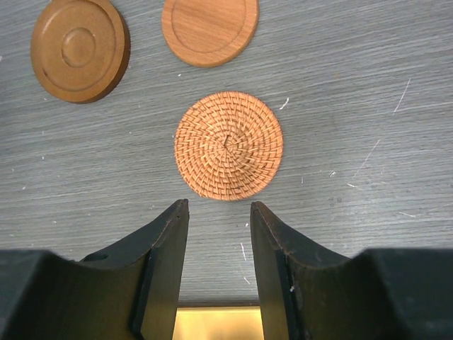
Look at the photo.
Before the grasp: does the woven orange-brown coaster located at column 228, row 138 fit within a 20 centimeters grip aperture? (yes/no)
Yes.
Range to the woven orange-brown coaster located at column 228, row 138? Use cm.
24.7 centimeters.
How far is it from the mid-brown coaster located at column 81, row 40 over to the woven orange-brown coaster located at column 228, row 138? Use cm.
18.2 centimeters.
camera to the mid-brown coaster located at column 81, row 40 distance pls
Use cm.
27.7 centimeters.
